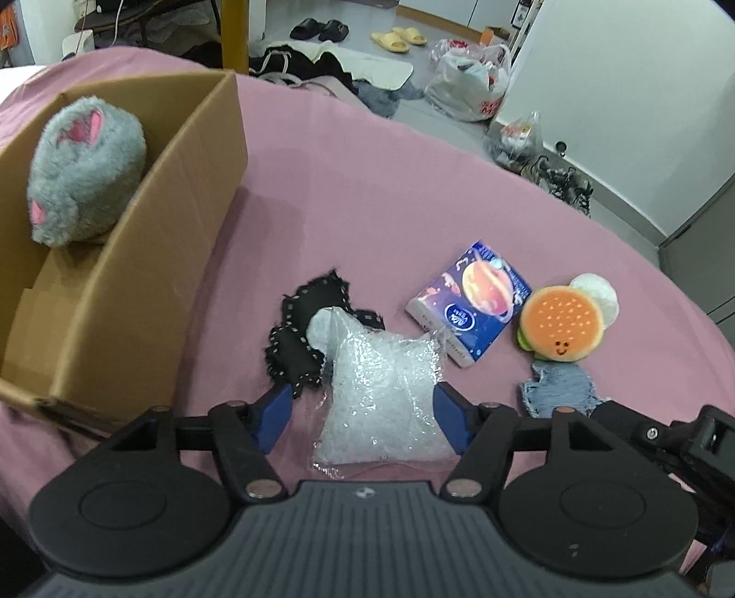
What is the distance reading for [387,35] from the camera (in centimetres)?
128.7

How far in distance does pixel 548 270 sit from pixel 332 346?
7.14 inches

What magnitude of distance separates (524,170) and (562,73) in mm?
396

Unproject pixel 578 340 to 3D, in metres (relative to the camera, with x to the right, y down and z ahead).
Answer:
(0.134, 0.021, 0.182)

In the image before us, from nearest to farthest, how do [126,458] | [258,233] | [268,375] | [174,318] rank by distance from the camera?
[126,458] → [174,318] → [268,375] → [258,233]

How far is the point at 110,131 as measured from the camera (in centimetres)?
14.9

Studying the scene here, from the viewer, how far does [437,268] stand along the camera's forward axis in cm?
22.1

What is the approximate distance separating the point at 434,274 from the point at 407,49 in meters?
1.596

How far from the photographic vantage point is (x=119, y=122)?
6.04 inches

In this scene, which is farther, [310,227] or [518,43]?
[518,43]

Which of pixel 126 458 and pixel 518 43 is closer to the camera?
pixel 126 458

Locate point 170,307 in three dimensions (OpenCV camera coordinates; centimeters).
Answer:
(-8.4, 0.0, 13.2)

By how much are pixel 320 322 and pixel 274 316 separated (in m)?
0.033

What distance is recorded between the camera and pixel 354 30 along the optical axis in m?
1.382

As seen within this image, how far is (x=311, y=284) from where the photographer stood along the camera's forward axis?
0.184 m

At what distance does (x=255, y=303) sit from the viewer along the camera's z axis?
189mm

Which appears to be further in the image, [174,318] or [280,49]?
[280,49]

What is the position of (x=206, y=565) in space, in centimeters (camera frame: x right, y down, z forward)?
(-2.5, 4.0, 3.8)

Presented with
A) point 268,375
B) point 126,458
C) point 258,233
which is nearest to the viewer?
point 126,458

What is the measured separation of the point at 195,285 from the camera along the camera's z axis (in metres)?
0.160

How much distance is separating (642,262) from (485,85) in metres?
0.929

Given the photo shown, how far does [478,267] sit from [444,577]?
188 millimetres

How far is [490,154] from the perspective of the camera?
101.4cm
